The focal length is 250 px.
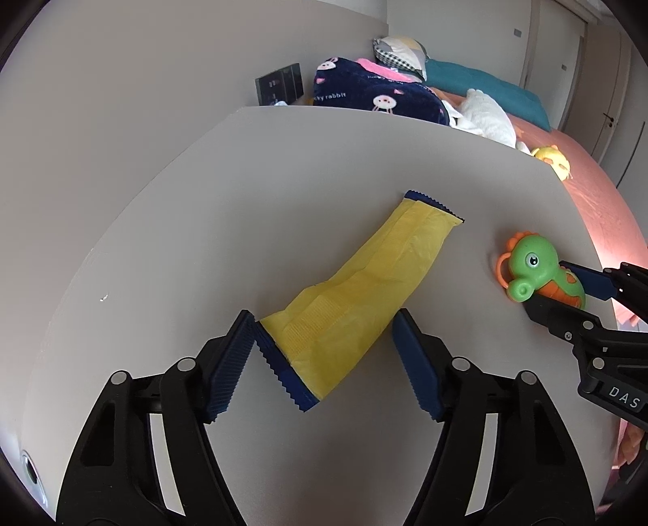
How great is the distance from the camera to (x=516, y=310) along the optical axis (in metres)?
0.119

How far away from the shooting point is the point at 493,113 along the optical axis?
71.0 cm

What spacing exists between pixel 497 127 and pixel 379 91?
24.66 inches

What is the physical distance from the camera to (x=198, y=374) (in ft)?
0.221

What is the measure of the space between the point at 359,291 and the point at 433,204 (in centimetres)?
8.7

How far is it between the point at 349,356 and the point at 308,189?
13.3 centimetres

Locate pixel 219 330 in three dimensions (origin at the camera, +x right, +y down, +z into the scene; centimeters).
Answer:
(-5.6, 3.9, 12.1)

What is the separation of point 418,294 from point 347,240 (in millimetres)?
55

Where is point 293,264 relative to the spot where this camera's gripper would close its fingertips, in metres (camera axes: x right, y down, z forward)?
(-0.019, -0.031, 0.015)

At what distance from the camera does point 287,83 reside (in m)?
0.417

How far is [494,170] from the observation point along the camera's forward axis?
0.210 m

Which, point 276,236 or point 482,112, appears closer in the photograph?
point 276,236

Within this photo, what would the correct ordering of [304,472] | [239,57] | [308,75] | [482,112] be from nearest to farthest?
1. [304,472]
2. [239,57]
3. [308,75]
4. [482,112]

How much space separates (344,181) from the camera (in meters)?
0.194

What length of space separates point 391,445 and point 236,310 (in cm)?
10.5

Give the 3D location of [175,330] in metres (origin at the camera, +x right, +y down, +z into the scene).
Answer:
(-0.086, 0.041, 0.121)

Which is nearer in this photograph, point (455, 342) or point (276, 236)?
point (455, 342)

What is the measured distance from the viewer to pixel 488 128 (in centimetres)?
70.3

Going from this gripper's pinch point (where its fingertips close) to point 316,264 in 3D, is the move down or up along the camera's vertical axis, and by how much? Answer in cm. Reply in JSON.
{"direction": "up", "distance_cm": 3.1}

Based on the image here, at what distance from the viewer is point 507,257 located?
12.9 centimetres

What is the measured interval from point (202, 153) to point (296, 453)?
28.9 centimetres

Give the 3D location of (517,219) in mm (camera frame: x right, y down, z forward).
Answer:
(164, -33, 166)

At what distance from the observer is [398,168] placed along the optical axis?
0.204 m

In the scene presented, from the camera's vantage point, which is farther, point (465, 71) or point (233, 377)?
point (465, 71)

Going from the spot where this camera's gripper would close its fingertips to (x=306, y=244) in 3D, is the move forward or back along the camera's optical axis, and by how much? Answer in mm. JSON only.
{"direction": "forward", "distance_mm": 24}

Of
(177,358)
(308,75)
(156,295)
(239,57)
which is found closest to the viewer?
(177,358)

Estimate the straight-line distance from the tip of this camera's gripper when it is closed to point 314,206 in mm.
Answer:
86
